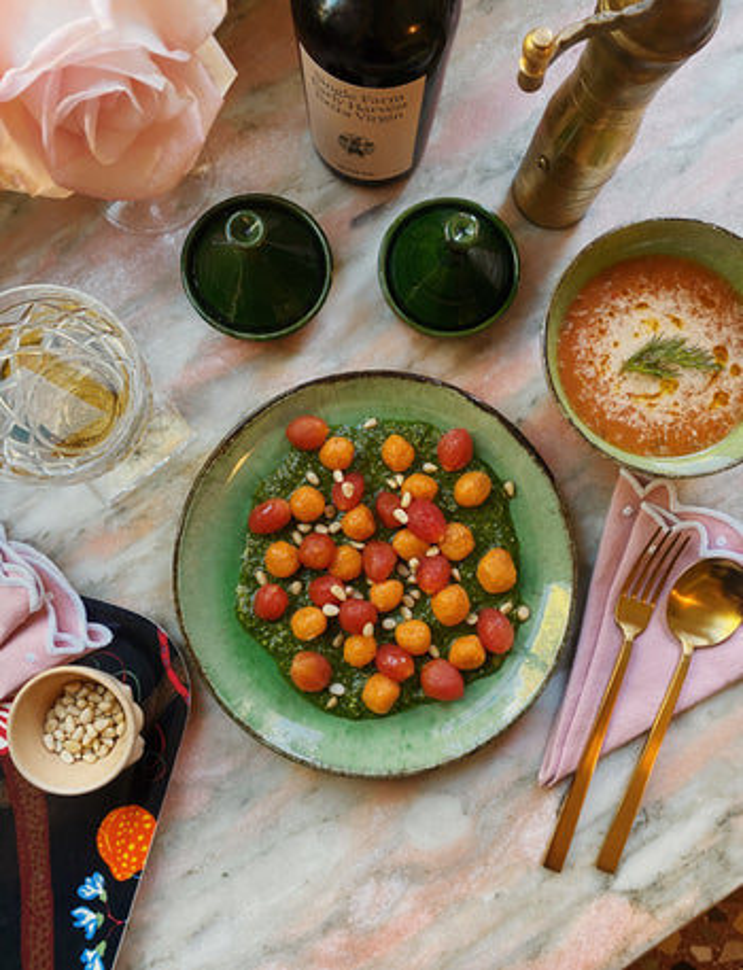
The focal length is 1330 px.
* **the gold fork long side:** 20.7 cm
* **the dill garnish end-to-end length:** 5.5 cm
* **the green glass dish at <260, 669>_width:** 23.4 cm
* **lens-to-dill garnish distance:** 74.7 cm
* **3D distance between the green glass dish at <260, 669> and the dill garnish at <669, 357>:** 29.6 cm
